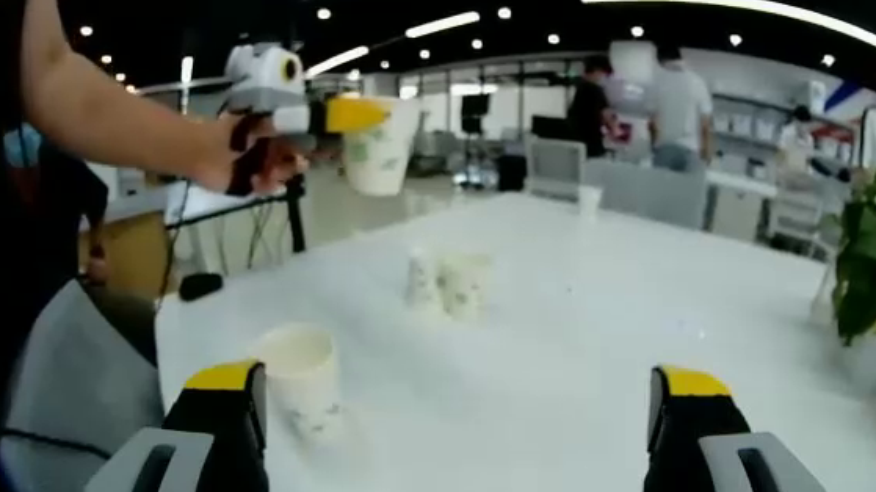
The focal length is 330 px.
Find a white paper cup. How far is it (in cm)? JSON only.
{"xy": [376, 154], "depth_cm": 26.5}
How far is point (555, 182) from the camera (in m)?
2.220
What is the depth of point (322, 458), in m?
0.227
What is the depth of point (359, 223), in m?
3.579
